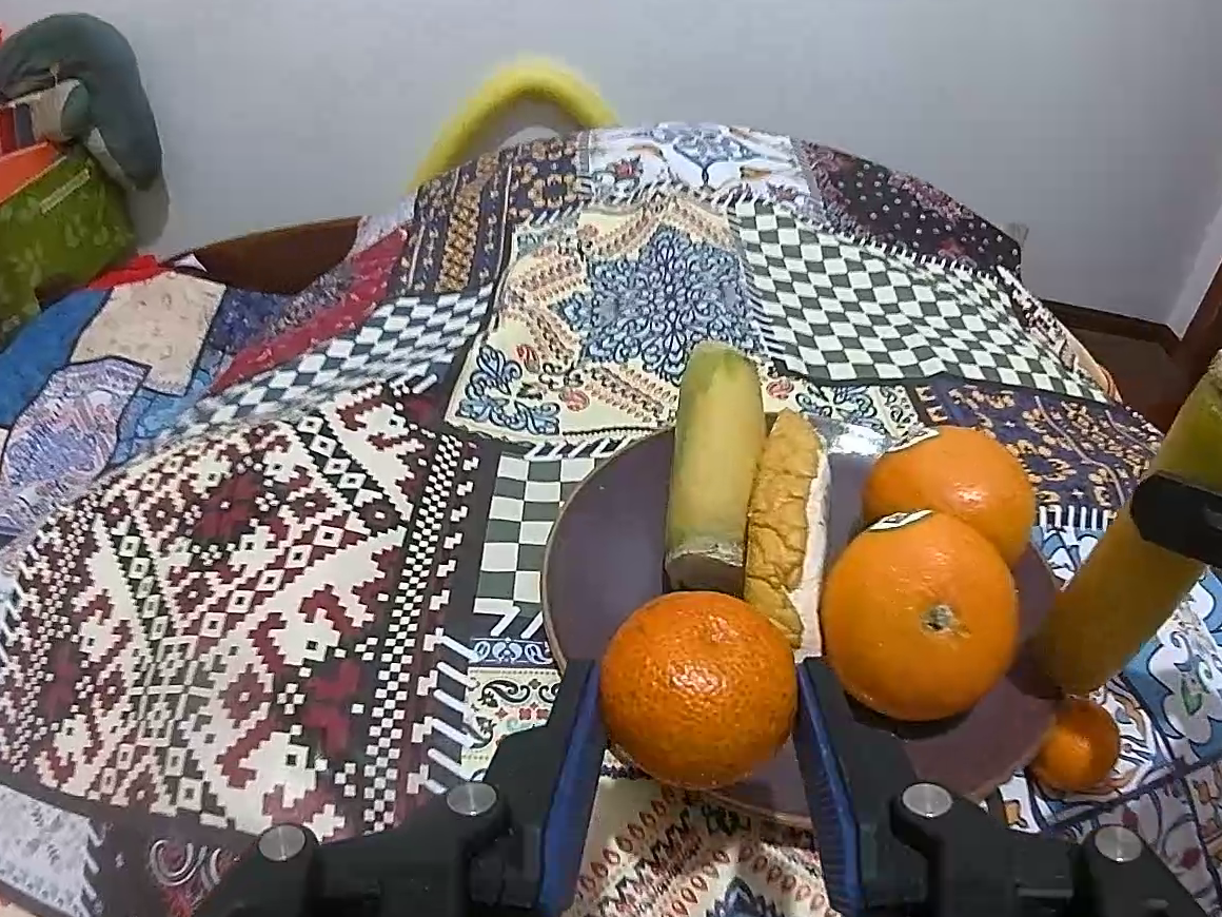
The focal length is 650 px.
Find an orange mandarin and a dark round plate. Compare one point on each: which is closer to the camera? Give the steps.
Orange mandarin: pixel (698, 686), depth: about 10.1 cm
Dark round plate: pixel (596, 528), depth: about 23.4 cm
Compare the depths: 10.1 < 23.4
Answer: orange mandarin
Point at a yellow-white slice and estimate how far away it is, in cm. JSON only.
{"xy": [786, 520], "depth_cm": 19.3}
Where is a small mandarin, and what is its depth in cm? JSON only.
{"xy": [1080, 744], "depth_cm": 17.7}
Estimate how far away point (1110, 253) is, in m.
1.583
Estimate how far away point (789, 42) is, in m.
1.079
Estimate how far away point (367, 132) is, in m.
1.042
